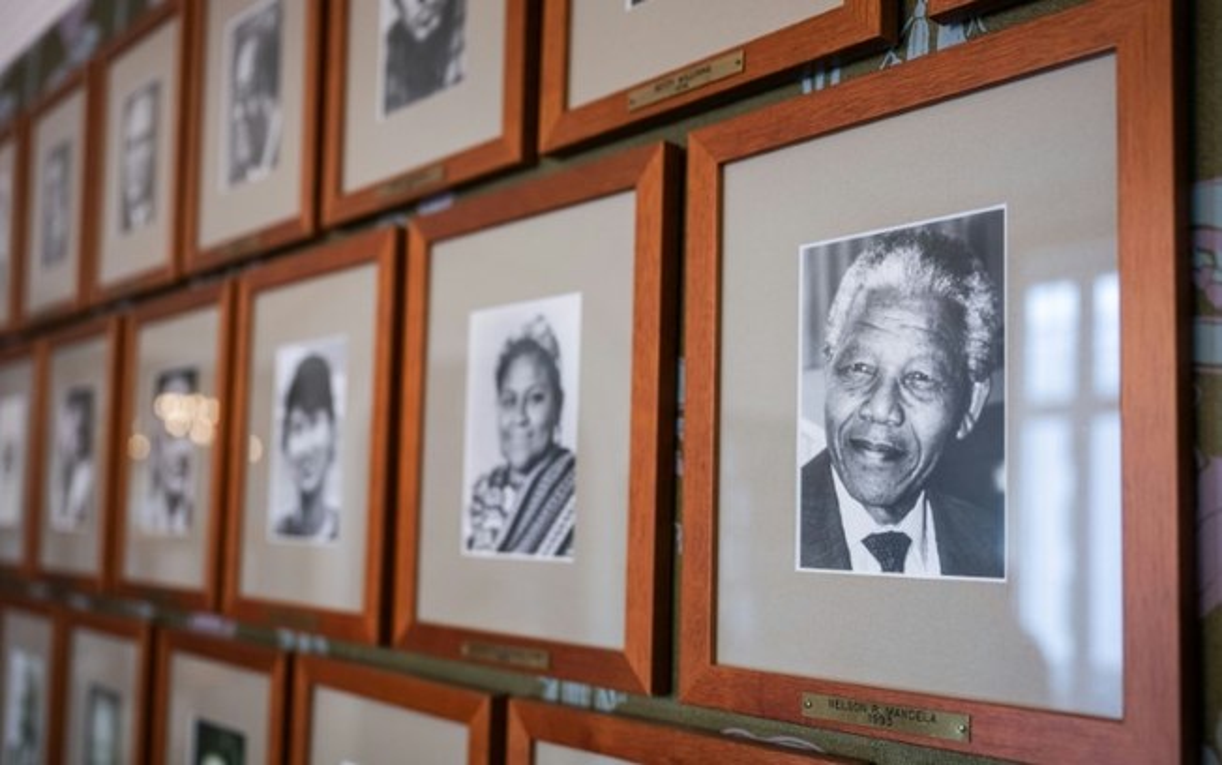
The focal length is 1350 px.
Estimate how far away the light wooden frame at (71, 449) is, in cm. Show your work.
Edges: (85, 323), (73, 579)
Real size ≈ 32.7 cm
Apparent size = sqrt((85 - 73)^2 + (579 - 323)^2) = 256 px
Depth = focal length * real size / apparent size = 1350 * 32.7 / 256 = 172.4 cm
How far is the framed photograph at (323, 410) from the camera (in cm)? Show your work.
Edges: (341, 238), (323, 635)
Real size ≈ 38.1 cm
Apparent size = sqrt((341 - 323)^2 + (635 - 238)^2) = 397 px
Depth = focal length * real size / apparent size = 1350 * 38.1 / 397 = 129.6 cm
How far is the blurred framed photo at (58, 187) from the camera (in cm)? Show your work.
Edges: (58, 100), (49, 317)
Real size ≈ 31.2 cm
Apparent size = sqrt((58 - 49)^2 + (317 - 100)^2) = 217 px
Depth = focal length * real size / apparent size = 1350 * 31.2 / 217 = 194.1 cm
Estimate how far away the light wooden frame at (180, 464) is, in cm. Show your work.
Edges: (187, 289), (170, 600)
Real size ≈ 35.1 cm
Apparent size = sqrt((187 - 170)^2 + (600 - 289)^2) = 311 px
Depth = focal length * real size / apparent size = 1350 * 35.1 / 311 = 152.4 cm
